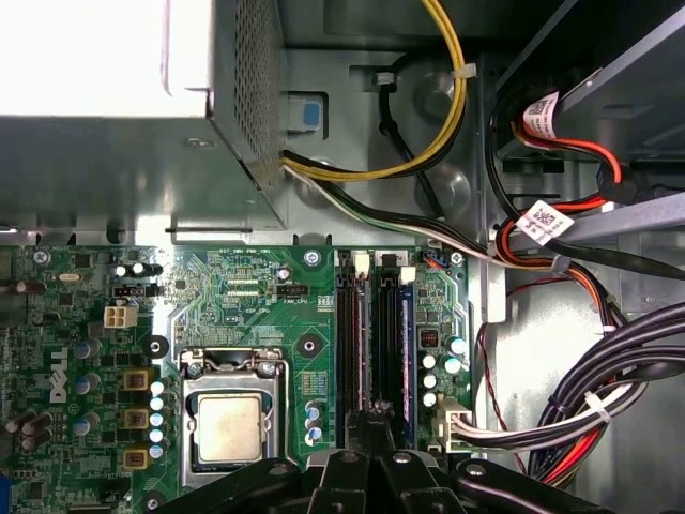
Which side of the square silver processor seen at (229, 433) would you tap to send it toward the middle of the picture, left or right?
Left
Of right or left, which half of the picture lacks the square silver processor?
Right
